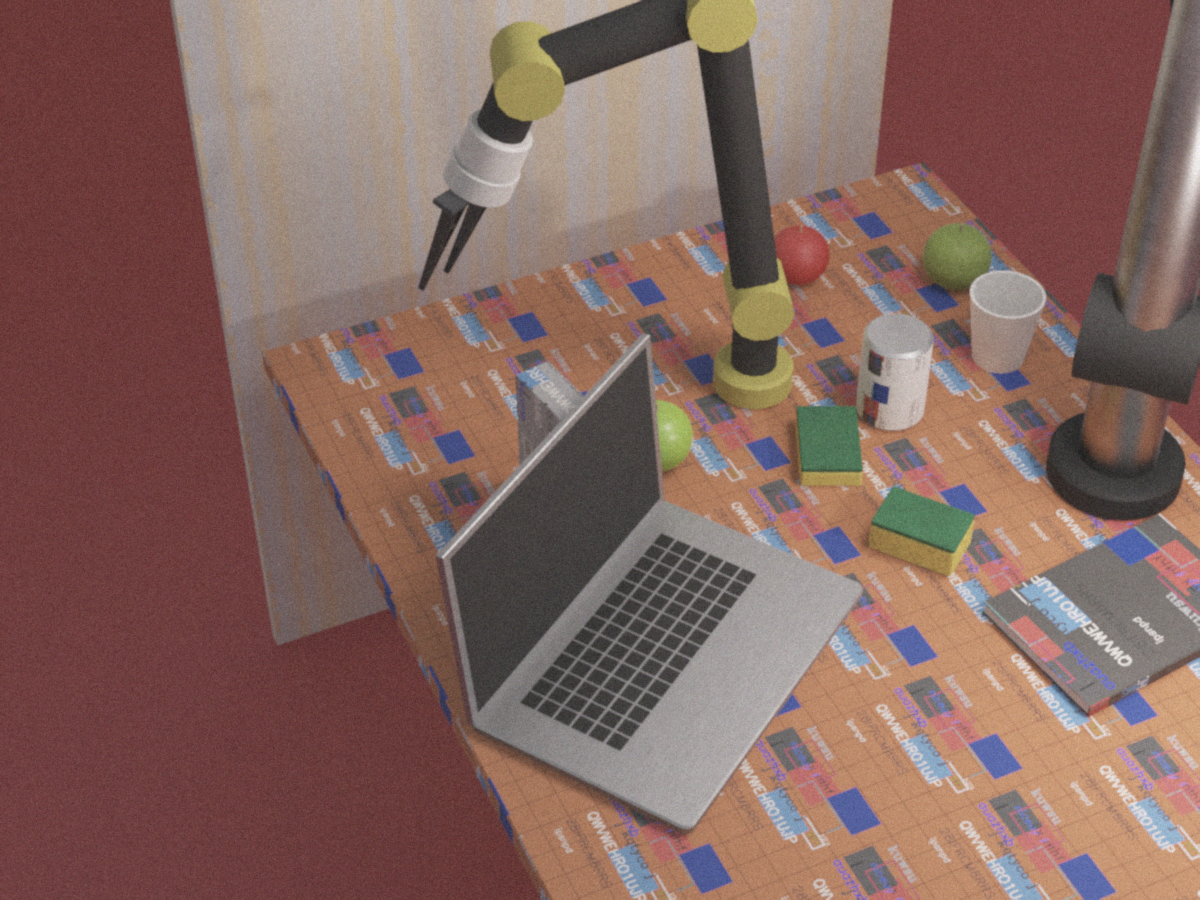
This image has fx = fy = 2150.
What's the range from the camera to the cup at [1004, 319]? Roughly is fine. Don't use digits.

two hundred thirty-three centimetres

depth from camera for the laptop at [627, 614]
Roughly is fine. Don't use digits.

two hundred twelve centimetres

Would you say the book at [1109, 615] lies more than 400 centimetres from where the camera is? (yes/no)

no

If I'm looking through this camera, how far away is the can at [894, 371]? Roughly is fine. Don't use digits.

two hundred twenty-six centimetres

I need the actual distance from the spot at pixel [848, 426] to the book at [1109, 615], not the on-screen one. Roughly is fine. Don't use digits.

thirty-five centimetres

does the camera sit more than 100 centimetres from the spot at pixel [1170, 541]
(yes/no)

yes

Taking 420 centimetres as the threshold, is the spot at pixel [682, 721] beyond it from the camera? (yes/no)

no

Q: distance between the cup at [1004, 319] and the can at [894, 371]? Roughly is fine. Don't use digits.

fifteen centimetres

